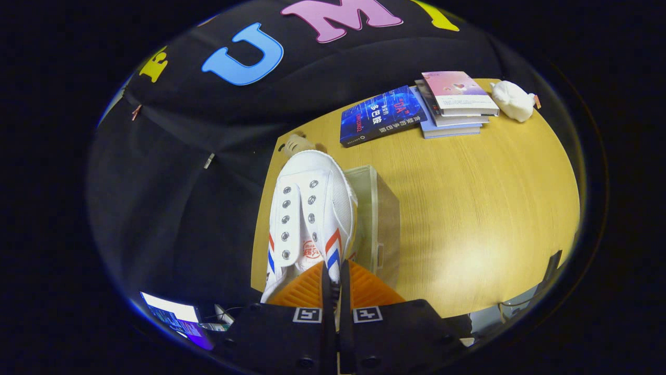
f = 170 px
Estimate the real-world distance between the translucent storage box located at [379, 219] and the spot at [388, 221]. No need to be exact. about 5cm
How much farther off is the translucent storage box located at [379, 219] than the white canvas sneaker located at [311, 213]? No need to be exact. about 7cm
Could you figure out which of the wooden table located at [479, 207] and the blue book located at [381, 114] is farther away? the blue book
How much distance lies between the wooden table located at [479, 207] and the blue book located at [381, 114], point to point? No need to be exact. about 38cm
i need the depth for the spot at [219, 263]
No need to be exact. about 75cm
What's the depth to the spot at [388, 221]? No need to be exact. about 25cm
